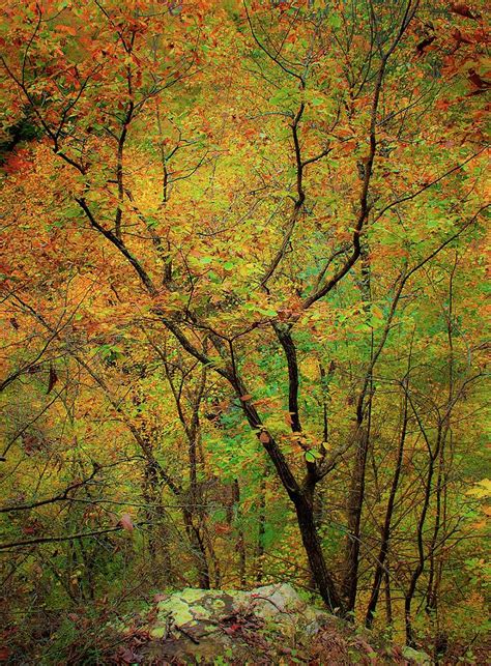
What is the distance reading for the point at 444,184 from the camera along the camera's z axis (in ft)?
23.3

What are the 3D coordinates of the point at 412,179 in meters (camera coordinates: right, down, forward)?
(2.12, -1.94, 6.83)

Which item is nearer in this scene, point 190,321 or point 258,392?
point 190,321

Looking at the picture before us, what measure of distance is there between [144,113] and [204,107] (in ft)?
29.4

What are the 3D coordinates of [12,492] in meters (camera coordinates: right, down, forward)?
(-3.34, 2.29, 7.73)

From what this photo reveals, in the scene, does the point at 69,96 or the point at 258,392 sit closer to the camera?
the point at 69,96

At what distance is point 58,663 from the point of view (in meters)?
4.27

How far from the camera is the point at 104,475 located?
4.95 m

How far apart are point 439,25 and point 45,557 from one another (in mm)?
7362

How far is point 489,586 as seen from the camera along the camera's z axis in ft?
34.9

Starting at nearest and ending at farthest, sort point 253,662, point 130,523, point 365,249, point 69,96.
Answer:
point 130,523 → point 253,662 → point 69,96 → point 365,249

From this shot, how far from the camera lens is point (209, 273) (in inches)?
227

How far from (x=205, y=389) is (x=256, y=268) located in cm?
660

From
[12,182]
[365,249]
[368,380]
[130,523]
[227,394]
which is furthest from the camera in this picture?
[12,182]

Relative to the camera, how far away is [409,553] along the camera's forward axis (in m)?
10.3

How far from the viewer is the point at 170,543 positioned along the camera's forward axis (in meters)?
4.63

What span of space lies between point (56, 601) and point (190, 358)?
5.92m

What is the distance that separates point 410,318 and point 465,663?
4077mm

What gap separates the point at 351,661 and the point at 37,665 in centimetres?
272

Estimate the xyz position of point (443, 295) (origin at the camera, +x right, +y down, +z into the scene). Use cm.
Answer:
(346, -65, 940)

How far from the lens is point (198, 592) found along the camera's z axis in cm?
580

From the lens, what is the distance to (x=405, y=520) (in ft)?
33.4
